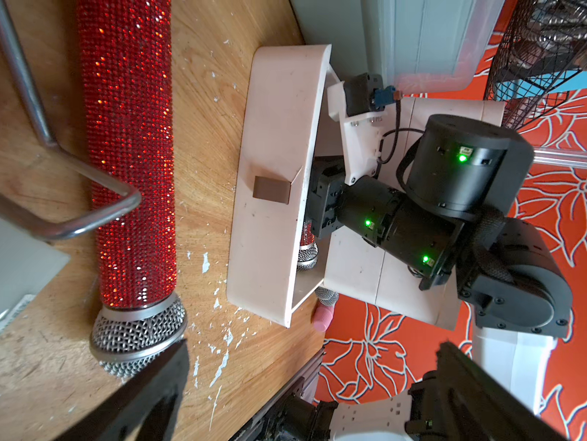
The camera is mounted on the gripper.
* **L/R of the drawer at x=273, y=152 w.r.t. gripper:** Left.
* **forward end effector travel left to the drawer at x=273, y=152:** 0.179 meters.
